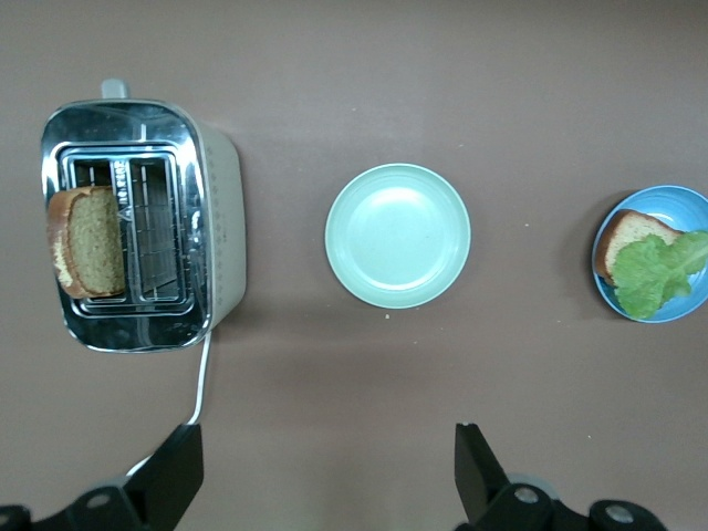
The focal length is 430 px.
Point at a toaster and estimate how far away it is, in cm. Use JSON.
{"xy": [170, 168], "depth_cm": 40.6}
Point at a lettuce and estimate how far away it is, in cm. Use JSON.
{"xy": [653, 270], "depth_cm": 57.7}
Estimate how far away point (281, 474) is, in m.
0.66
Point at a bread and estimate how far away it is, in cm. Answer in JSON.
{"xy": [82, 215], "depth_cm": 38.6}
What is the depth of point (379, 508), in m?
0.67
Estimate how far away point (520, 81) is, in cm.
58.5
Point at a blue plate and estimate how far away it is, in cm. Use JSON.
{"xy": [679, 207], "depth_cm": 61.3}
